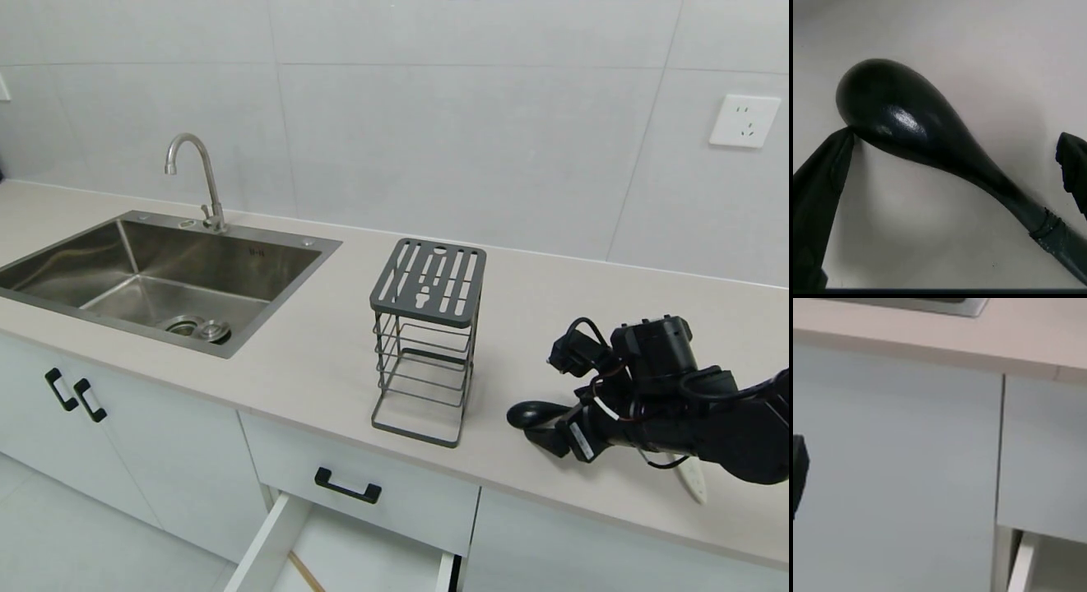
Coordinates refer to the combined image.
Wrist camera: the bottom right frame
What's the range from the camera to the point at column 896, row 353?
1) 1079 mm
2) 509 mm
3) 741 mm
4) 350 mm
=> 2)
Say which is nearer to the lens: the point at column 951, row 462 or the point at column 1079, row 575.
1) the point at column 951, row 462
2) the point at column 1079, row 575
=> 1)
Checking: how far is the point at column 824, row 361 from my camera right now?
1) 558 mm
2) 332 mm
=> 1)
What is the depth value of the point at column 1054, row 340?
1) 142 mm
2) 502 mm
3) 216 mm
4) 329 mm
=> 2)
